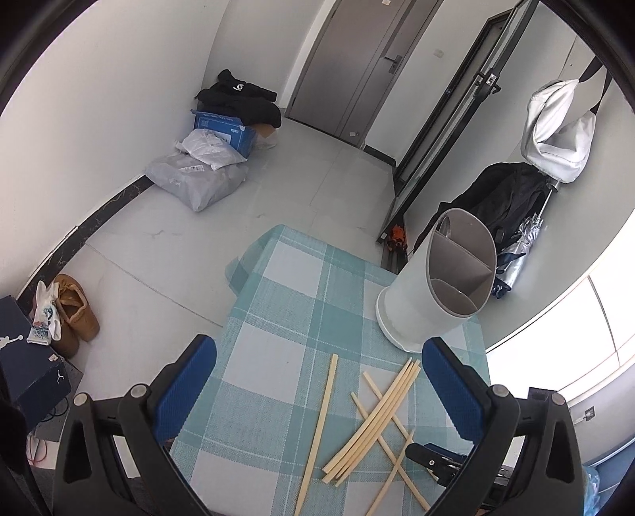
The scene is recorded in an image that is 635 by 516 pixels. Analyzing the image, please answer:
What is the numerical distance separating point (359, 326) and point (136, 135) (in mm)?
998

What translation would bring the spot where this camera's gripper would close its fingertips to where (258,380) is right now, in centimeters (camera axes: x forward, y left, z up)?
(8.7, 5.6, -7.2)

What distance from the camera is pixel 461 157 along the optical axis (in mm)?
884

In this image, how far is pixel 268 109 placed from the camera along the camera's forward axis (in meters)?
1.07

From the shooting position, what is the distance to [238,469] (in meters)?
0.15

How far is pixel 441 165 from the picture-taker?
105.3 centimetres

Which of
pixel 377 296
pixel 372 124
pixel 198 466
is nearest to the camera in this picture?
pixel 198 466

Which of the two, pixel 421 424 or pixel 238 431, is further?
pixel 421 424

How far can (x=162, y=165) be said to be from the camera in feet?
2.65

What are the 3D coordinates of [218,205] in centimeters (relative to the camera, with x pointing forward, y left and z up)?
(95.4, 42.0, 27.8)

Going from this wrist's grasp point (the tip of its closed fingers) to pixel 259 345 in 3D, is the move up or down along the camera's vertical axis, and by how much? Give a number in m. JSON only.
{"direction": "down", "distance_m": 0.043}

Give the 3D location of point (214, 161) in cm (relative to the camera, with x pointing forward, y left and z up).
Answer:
(91.6, 44.3, 47.6)

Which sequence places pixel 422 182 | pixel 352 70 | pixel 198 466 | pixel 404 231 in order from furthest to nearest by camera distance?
pixel 352 70 → pixel 404 231 → pixel 422 182 → pixel 198 466

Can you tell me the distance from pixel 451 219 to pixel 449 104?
1.89 meters

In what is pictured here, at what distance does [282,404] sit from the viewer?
0.693 feet

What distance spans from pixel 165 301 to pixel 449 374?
74.2cm

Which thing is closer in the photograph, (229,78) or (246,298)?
(246,298)

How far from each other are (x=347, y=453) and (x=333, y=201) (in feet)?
4.14

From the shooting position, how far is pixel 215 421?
0.573 ft

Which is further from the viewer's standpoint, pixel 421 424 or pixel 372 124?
pixel 372 124

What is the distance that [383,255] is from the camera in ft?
3.80

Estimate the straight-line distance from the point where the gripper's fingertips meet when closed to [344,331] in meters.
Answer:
0.18

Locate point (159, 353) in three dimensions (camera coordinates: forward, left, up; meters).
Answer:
(0.529, 0.421, -0.218)

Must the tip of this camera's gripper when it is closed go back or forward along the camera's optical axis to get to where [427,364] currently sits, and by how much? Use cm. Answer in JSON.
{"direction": "back", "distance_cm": 3.3}

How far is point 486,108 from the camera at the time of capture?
721 millimetres

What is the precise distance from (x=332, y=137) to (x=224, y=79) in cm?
142.8

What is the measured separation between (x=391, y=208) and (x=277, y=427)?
145.3 cm
